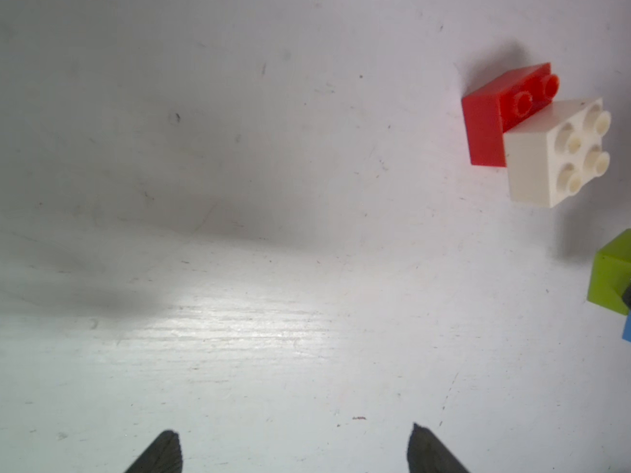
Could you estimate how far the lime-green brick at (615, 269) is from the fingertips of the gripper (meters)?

0.207 m.

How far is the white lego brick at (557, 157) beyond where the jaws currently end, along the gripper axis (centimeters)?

7.3 cm.

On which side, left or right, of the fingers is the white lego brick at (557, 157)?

Right.

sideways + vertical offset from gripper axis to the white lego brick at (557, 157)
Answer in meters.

0.106 m right and 0.064 m up.

